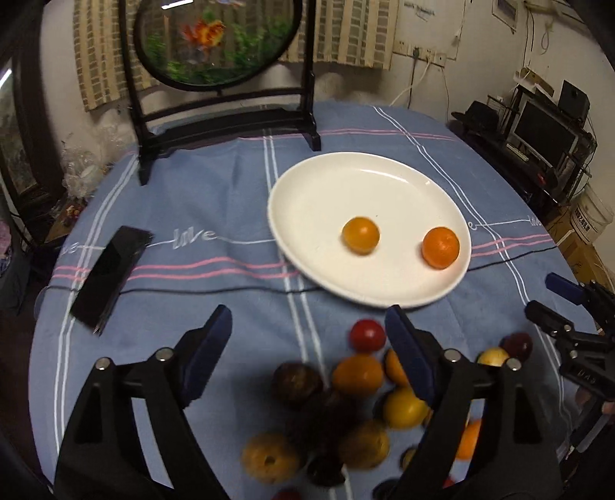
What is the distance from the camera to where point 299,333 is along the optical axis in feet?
0.66

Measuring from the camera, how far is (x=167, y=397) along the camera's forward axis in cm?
4.9

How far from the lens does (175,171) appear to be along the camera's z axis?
1.184 ft

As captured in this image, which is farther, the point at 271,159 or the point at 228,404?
the point at 271,159

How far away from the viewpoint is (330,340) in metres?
0.20

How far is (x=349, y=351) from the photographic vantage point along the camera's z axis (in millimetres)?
193

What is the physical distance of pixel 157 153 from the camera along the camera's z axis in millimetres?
394

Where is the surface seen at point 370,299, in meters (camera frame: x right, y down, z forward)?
(0.053, 0.046, 0.191)

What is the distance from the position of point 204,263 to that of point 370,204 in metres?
0.23

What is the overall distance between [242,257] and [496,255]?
1.125ft

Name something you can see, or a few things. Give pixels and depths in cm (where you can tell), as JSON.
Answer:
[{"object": "monitor", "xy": [545, 130]}, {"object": "black stand", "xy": [221, 125], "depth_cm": 39.7}, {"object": "thin black cable", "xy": [191, 290]}, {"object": "black phone", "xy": [109, 269], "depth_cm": 22.1}, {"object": "white plate", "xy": [307, 200], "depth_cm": 30.5}]

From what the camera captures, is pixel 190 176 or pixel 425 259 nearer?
pixel 425 259

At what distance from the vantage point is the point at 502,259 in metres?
0.26

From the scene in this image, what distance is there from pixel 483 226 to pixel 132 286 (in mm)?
491

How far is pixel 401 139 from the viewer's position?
445 mm

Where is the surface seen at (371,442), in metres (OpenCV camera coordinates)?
(0.044, 0.136, 0.115)

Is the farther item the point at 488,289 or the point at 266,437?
the point at 488,289

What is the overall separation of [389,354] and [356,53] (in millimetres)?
1000
